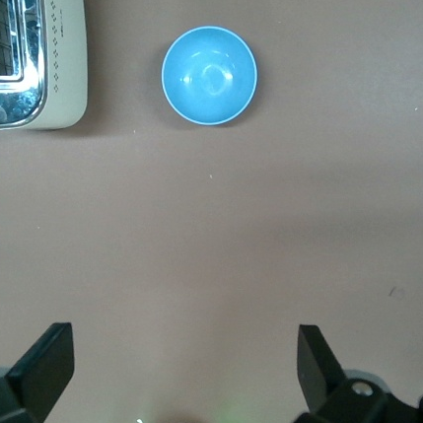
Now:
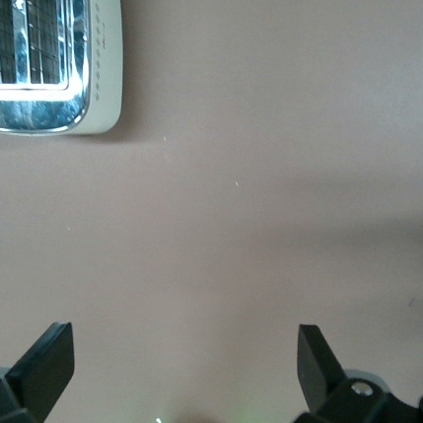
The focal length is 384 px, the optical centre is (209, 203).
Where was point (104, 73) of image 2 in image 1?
[63, 63]
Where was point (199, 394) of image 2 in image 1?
[181, 393]
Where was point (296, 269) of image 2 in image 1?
[275, 262]
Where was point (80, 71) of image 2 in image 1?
[35, 61]
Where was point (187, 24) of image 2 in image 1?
[154, 11]
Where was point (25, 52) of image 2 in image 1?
out of view
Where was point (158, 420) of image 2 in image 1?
[139, 421]
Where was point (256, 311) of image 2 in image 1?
[236, 306]
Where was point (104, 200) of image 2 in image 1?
[74, 197]
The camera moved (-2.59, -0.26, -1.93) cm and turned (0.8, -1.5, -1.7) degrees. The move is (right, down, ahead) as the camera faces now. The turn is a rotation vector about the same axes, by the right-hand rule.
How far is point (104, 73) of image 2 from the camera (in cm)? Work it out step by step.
In image 1: (63, 63)
Lens distortion: small
With the camera's turn undone = (63, 63) rotated by (-0.8, 1.5, 1.7) degrees = (79, 66)
Shift in x = 79 - 104 = -25 px
Pixels from centre = 79 - 209 = -130 px
Depth = (focal length * move right - pixels from centre * move ahead) / shift = (384 * (-2.59) - (-130) * (-1.93)) / (-25) = (-994.56 - 250.9) / (-25) = -1245.46 / (-25) = 49.8 cm
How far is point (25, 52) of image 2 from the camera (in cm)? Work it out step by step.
In image 1: out of view, so can't triangulate
Depth by eye: about 44.9 cm
